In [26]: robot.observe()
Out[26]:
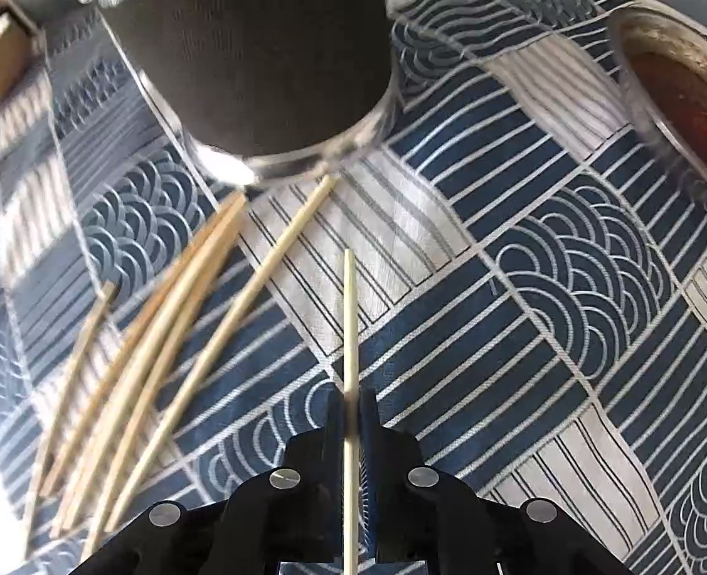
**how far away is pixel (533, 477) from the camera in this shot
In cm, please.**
12.0 centimetres

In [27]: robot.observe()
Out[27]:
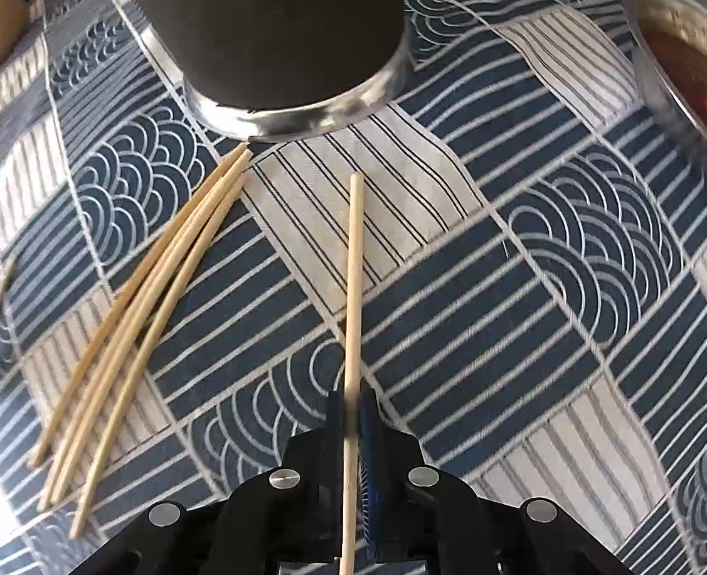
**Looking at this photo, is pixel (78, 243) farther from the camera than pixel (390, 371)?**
yes

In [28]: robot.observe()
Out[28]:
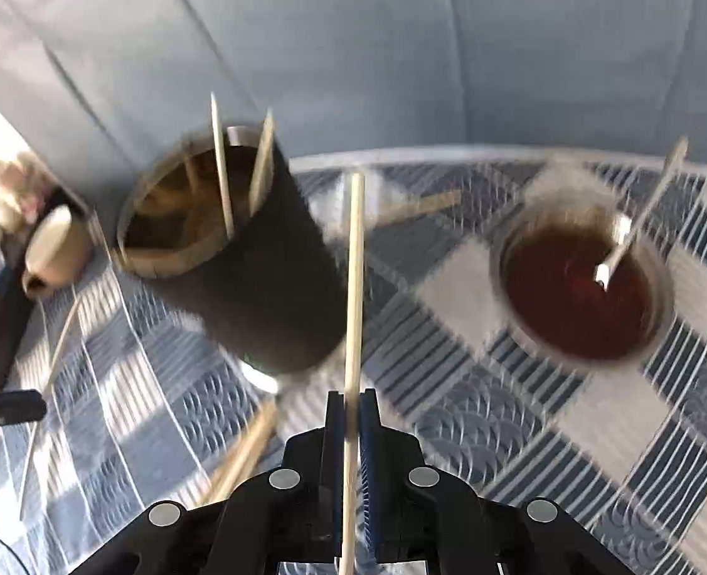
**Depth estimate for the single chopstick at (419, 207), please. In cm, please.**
34.9 centimetres

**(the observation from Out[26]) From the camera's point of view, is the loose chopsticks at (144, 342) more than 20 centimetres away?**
no

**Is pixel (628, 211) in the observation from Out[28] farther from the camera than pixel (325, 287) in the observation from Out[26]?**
yes

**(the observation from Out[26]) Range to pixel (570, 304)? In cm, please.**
13.6 centimetres

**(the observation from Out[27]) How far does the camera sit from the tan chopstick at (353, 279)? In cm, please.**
13.0 centimetres

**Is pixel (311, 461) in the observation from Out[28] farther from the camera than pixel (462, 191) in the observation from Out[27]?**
no

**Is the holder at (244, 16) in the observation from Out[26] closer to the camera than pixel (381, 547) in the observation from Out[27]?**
no

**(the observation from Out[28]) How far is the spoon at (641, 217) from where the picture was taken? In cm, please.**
23.9 centimetres

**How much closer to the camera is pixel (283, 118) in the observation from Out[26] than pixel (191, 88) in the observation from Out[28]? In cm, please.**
19.0 centimetres

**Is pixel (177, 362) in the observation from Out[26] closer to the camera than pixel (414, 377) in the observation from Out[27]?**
no

